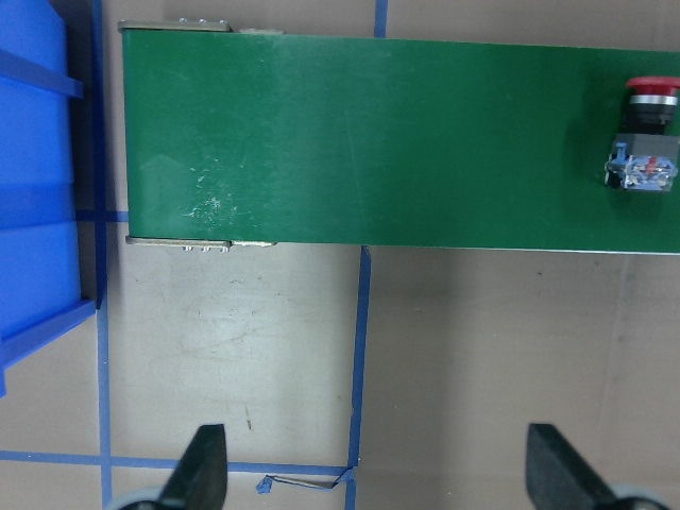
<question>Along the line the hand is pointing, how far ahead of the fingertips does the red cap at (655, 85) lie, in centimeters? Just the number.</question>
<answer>20.9</answer>
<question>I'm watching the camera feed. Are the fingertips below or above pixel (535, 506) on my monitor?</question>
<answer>above</answer>
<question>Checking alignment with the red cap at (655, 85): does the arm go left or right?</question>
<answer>right</answer>
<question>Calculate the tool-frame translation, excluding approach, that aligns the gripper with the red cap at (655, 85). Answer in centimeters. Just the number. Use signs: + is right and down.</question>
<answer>(20.8, -15.7)</answer>
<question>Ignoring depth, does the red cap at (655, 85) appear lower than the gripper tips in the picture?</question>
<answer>no</answer>
